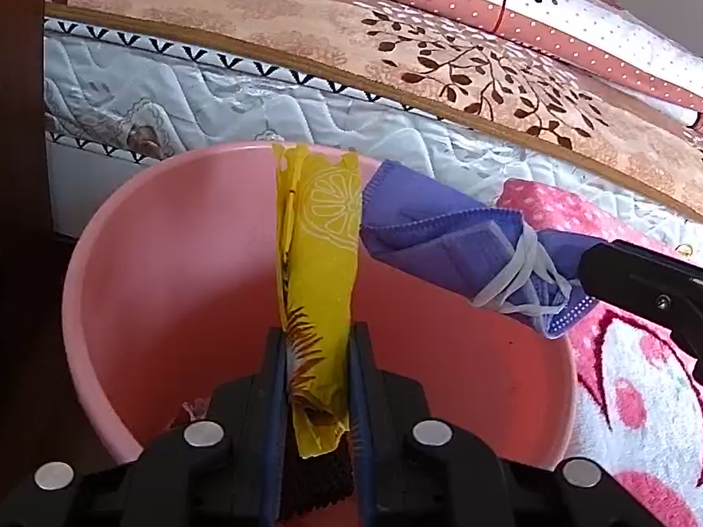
Judging by the image, how wide do you think the yellow wrapper at column 316, row 190 is? Report lengths in centimeters. Just the number.
1.8
which is nearer, the yellow wrapper at column 316, row 190 or the pink plastic bucket at column 170, row 312
yellow wrapper
So how far is the pink plastic bucket at column 170, row 312 from the yellow wrapper at column 316, row 190? Report lengths in centimeters. Just the number.
15.9
